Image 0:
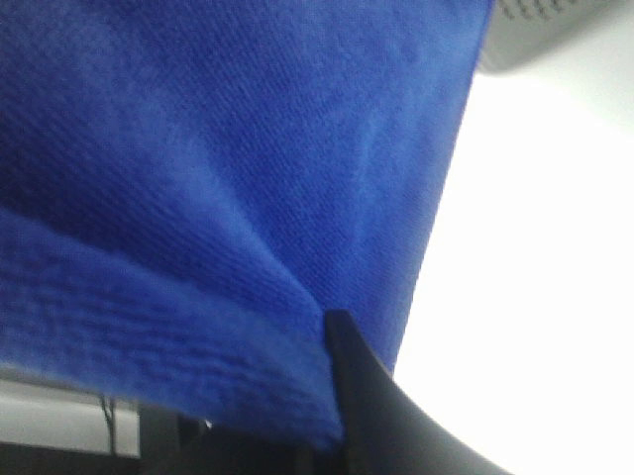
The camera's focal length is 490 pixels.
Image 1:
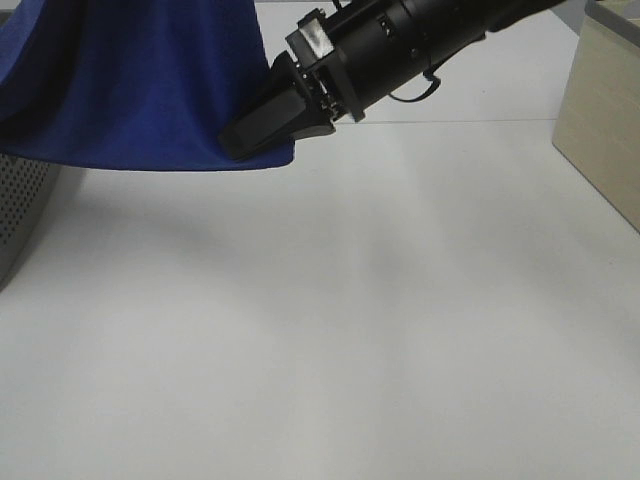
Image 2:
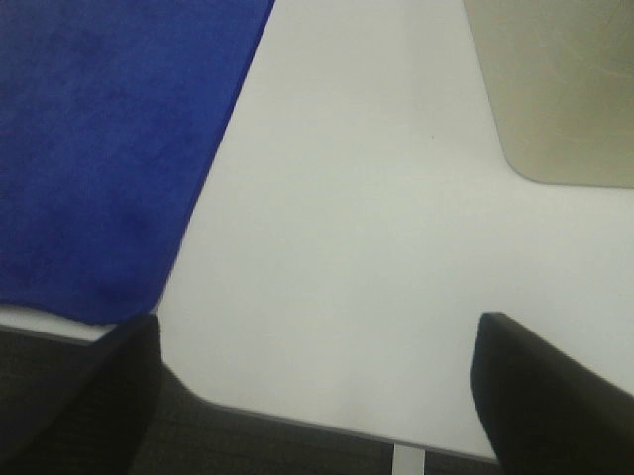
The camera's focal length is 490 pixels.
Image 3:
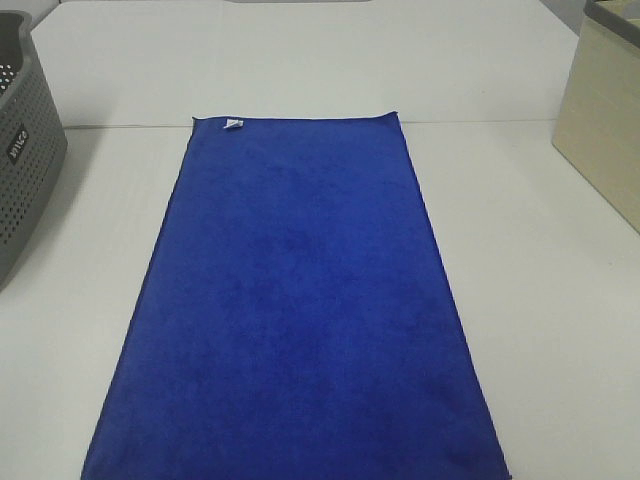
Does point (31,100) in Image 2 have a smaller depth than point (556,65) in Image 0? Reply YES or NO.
NO
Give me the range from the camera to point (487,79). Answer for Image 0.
about 41.7 centimetres
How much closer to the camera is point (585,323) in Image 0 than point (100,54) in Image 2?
18.2 centimetres
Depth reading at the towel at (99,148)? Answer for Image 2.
about 42.7 centimetres
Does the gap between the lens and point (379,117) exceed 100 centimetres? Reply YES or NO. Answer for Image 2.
NO
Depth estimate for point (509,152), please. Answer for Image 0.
about 37.8 centimetres
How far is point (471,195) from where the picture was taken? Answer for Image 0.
about 38.6 centimetres
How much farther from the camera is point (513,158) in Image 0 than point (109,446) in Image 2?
28.1 centimetres
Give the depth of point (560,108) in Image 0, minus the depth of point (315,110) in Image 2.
-10.9 centimetres
